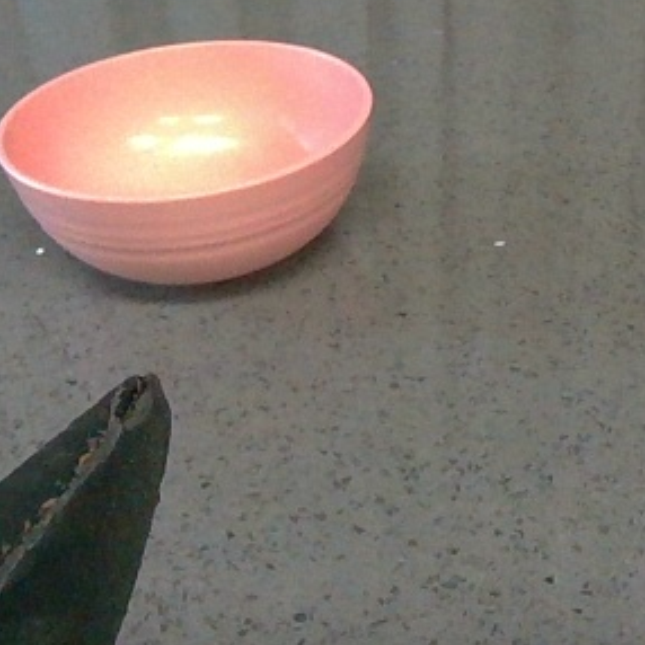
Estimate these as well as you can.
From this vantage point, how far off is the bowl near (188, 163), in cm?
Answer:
38.8 cm
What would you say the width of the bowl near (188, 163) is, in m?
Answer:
0.124 m
